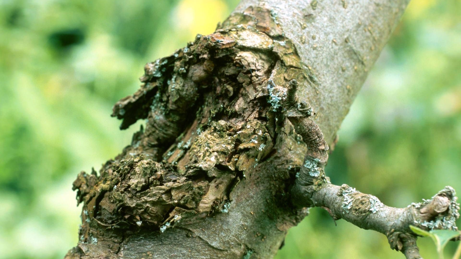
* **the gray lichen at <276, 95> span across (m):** 0.009
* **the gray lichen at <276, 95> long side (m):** 0.015
